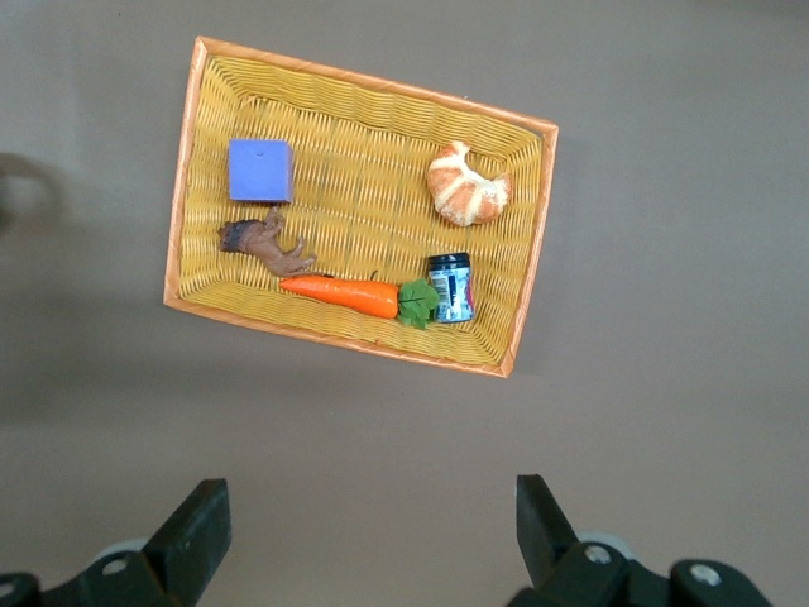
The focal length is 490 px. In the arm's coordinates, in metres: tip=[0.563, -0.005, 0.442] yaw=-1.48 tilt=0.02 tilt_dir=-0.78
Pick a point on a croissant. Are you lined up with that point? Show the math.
Croissant: pixel (468, 199)
Going straight down, the gripper lands at: (388, 320)
Error right in the picture: about 0.093 m
Error up in the picture: about 0.138 m
Picture right, in the arm's axes = (cos(yaw), sin(yaw)) = (cos(-1.48), sin(-1.48)) = (0.091, -0.996)
Picture up, in the arm's axes = (-sin(yaw), cos(yaw)) = (0.996, 0.091)
Move = error right * picture right + error up * picture up = 0.093 * (0.091, -0.996) + 0.138 * (0.996, 0.091) = (0.146, -0.080) m
New position = tip + move = (0.563, -0.005) + (0.146, -0.080) = (0.709, -0.085) m
Length of the move = sqrt(0.146^2 + (-0.080)^2) = 0.166 m
Lined up (within 0.02 m)? 0.166 >= 0.02, so no
